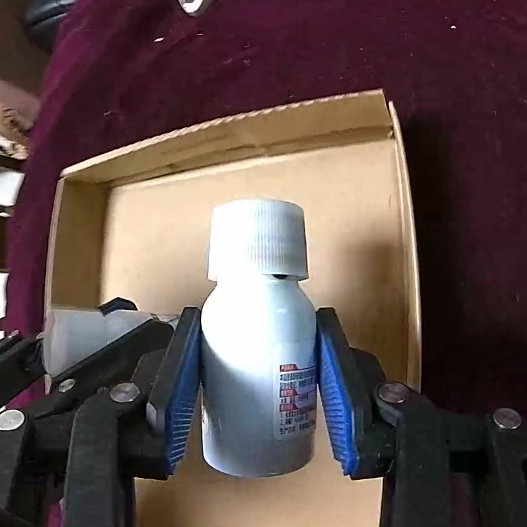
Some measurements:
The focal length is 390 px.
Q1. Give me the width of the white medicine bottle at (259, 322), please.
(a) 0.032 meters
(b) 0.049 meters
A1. a

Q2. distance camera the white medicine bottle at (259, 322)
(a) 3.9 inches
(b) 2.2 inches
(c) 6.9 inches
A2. a

